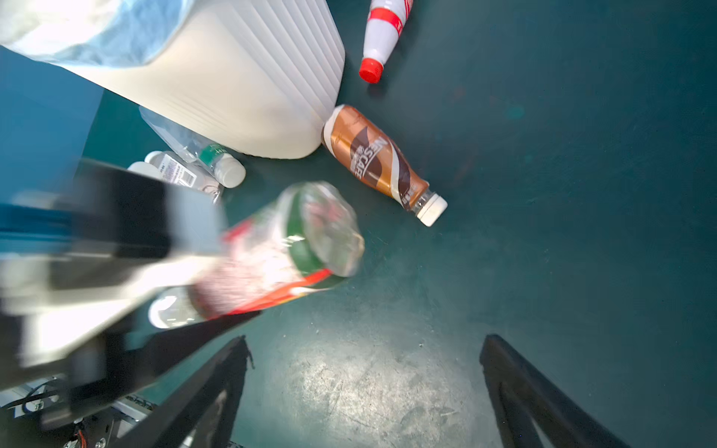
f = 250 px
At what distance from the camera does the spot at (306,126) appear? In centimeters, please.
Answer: about 31.1 centimeters
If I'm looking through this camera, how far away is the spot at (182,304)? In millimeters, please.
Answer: about 131 millimeters
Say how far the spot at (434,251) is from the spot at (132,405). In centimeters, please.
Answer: about 48.9 centimeters
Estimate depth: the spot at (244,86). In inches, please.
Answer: about 8.9 inches
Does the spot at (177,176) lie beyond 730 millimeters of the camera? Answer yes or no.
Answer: no
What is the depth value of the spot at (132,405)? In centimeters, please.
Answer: about 37.3 centimeters
